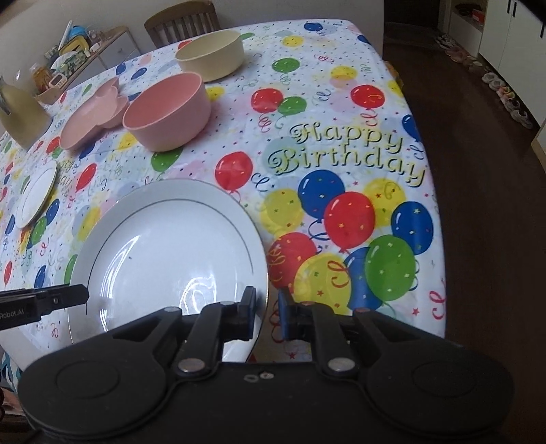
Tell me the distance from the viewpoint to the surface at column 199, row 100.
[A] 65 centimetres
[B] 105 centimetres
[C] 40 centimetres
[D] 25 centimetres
D
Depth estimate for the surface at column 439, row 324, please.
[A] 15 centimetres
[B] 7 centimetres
A
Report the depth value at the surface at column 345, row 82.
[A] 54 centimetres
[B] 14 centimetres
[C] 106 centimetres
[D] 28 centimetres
D
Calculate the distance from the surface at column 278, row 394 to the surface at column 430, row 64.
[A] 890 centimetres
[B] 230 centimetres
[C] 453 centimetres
B
